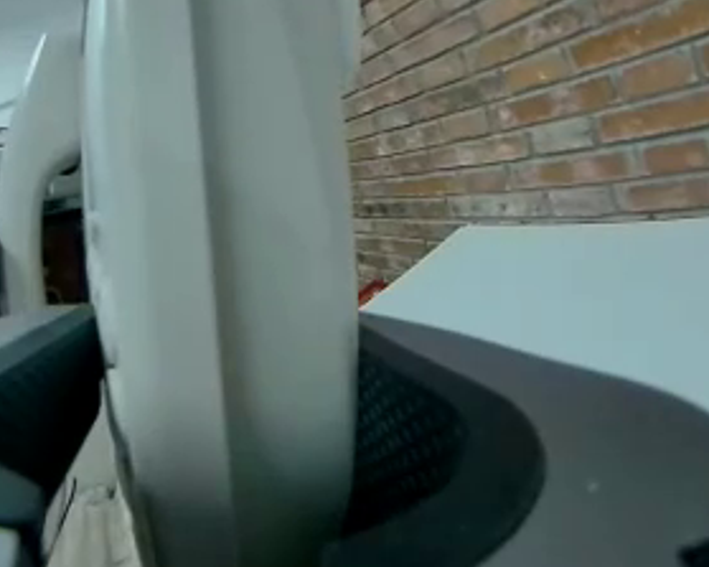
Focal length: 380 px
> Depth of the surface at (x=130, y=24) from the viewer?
About 0.044 metres.
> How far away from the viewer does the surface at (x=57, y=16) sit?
About 1.879 metres from the camera.
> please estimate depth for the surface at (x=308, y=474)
I'd estimate 0.087 metres.
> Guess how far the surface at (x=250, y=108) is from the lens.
That's 0.061 metres.
